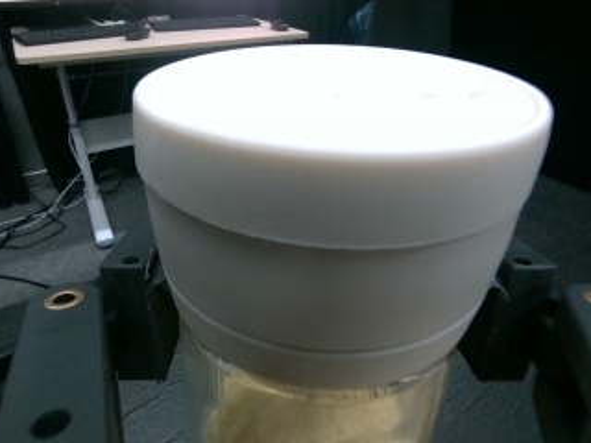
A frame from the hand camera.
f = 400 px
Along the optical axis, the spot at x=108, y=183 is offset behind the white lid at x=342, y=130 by 181.7cm.
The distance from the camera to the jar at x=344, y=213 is 5.1cm.
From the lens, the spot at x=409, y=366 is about 6.9cm away.
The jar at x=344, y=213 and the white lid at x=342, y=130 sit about 1.1cm from each other.
